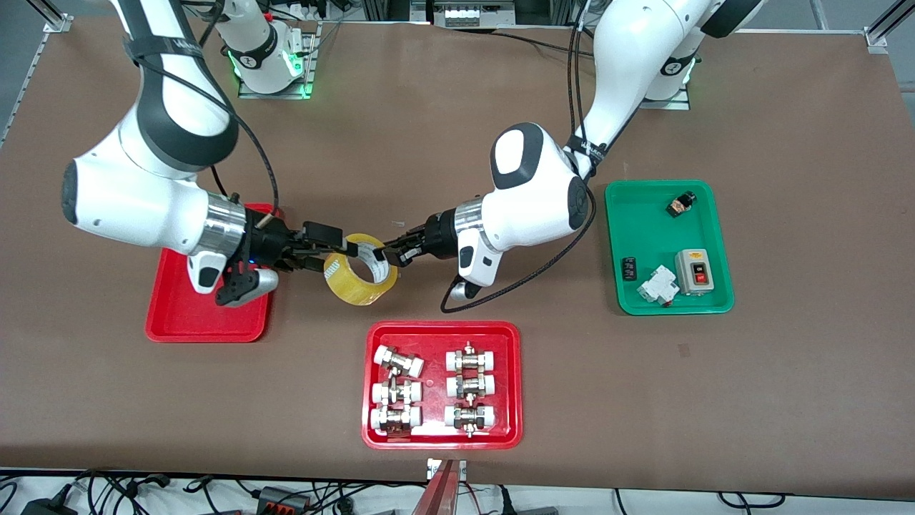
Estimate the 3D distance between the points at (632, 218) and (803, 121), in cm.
56.7
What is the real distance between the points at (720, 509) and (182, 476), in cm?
110.6
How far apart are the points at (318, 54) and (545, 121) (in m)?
0.664
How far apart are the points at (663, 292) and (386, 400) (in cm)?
65.3
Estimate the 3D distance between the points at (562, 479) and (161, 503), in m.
0.823
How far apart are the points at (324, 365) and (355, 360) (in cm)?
6.9
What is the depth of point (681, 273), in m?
1.076
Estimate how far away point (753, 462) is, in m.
0.971
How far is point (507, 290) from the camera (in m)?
1.090
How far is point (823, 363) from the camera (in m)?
1.036
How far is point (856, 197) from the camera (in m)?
1.171
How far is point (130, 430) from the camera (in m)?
0.992
